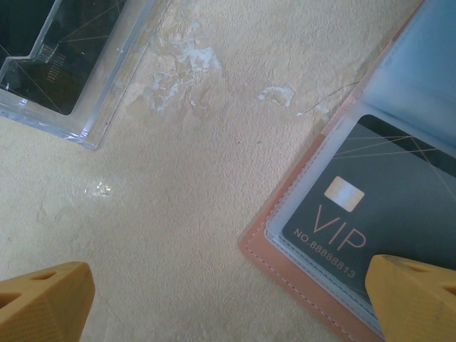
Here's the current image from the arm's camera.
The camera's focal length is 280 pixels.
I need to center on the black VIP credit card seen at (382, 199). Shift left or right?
Right!
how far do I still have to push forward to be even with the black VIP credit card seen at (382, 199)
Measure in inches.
Looks like 0.5 in.
